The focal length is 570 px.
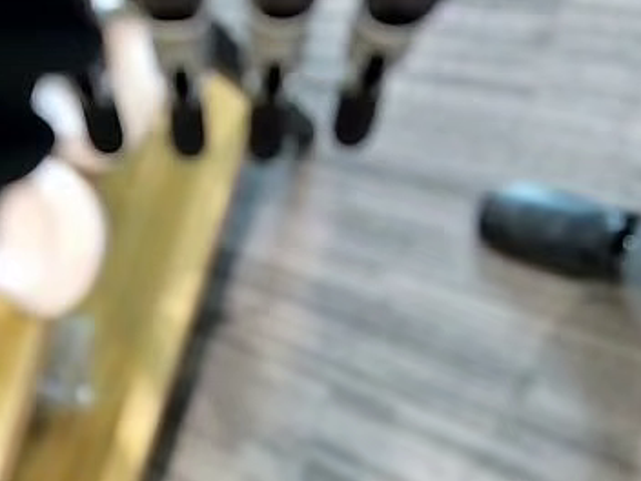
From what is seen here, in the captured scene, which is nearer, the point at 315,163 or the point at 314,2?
the point at 314,2

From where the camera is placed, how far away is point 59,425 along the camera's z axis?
21.28 inches

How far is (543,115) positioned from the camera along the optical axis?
55.3cm

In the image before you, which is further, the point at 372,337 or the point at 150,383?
the point at 372,337

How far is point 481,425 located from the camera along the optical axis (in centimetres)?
54.3

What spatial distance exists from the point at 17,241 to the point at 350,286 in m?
0.35

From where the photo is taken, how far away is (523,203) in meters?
0.53

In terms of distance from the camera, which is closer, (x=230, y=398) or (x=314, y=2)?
(x=314, y=2)

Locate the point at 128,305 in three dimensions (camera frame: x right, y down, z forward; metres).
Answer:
(-0.184, 0.062, 0.533)

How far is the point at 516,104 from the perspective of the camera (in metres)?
0.56

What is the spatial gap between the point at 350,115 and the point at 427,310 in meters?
0.44

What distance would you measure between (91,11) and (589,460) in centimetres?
56.2

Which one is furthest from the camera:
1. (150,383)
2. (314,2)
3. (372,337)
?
(372,337)

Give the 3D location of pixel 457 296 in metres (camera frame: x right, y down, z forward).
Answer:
(0.126, 0.052, 0.559)

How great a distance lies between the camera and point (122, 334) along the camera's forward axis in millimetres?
530

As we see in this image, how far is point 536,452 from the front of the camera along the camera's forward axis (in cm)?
53.1

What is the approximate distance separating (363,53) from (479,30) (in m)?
0.50

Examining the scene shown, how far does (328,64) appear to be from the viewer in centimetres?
62.1

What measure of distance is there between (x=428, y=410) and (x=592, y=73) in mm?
334

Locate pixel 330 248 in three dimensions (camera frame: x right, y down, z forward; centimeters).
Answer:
(1.0, 0.8, 59.7)

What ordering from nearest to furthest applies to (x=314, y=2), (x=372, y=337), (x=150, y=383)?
(x=314, y=2)
(x=150, y=383)
(x=372, y=337)

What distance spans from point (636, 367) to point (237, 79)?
404 mm

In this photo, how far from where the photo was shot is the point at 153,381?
1.687 feet
